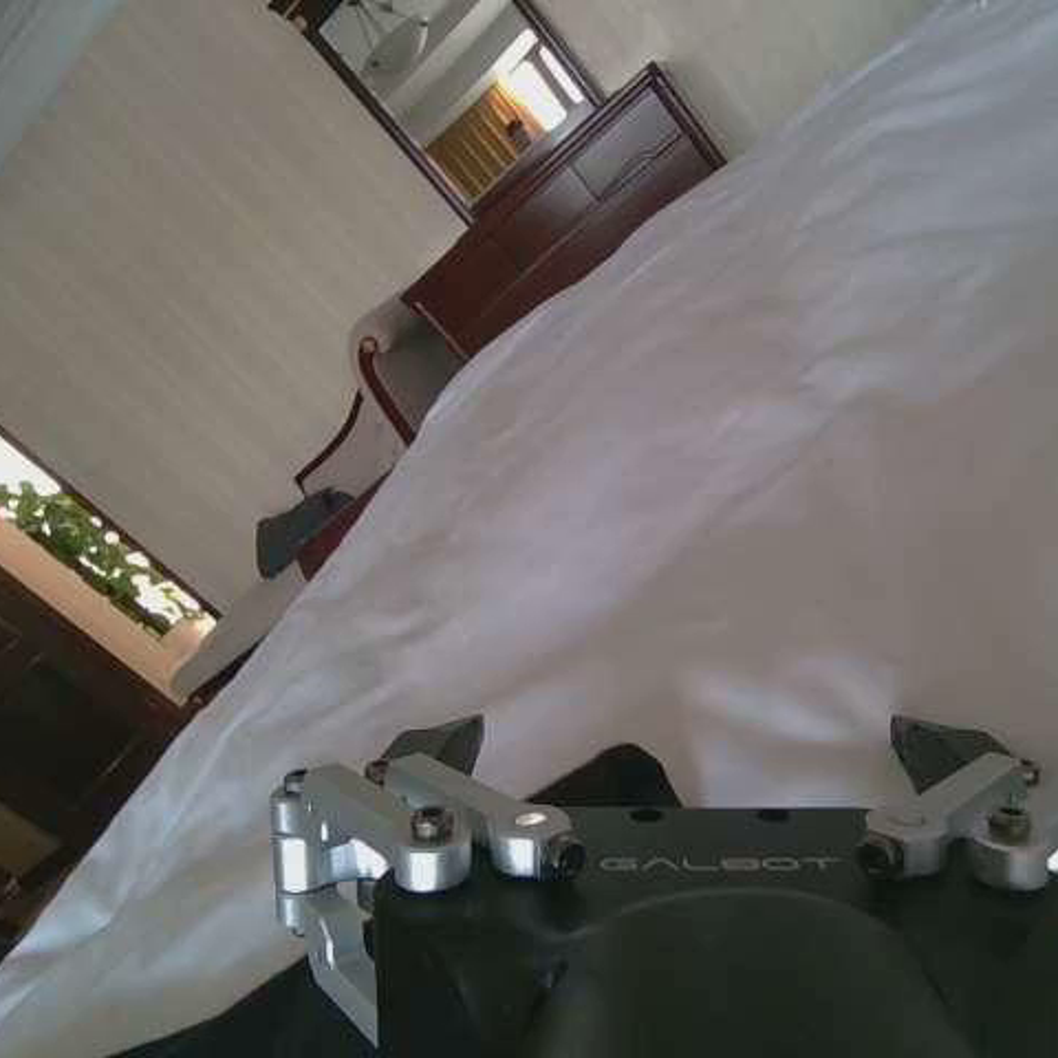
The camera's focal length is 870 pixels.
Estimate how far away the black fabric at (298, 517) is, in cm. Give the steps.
True size: about 43.1 cm
Endpoints: (256, 560), (326, 490)
Size in pixels = sqrt((326 - 256)^2 + (560 - 490)^2) = 99 px
Depth = focal length * true size / size in pixels = 870 * 43.1 / 99 = 378.8 cm
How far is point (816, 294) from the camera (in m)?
0.47
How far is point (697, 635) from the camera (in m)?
0.29
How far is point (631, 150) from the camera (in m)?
2.76
